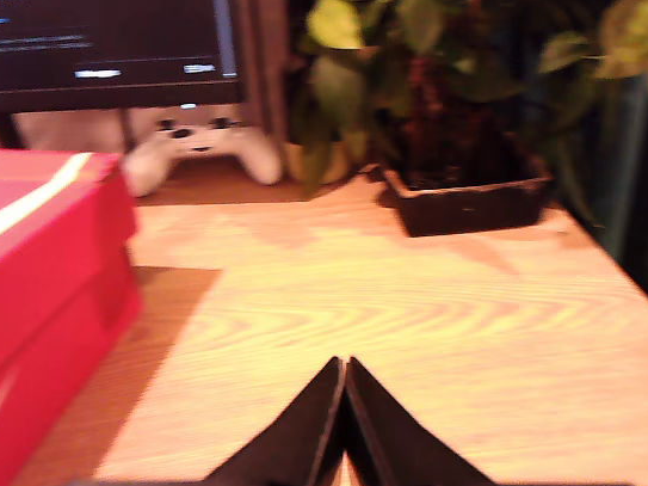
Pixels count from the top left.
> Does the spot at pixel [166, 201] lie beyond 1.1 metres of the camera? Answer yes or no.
No
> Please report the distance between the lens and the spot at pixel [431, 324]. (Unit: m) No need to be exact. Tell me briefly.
0.36 metres from the camera.
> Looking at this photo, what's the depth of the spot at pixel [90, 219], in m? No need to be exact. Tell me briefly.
It's about 0.30 metres away.
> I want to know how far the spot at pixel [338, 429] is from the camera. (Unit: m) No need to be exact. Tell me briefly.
0.11 metres.
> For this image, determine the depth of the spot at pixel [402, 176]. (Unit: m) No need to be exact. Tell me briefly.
That's 0.50 metres.
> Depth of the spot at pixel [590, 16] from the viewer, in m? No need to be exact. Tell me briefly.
Roughly 0.37 metres from the viewpoint.
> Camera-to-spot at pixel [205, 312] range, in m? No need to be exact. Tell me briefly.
Roughly 0.38 metres.
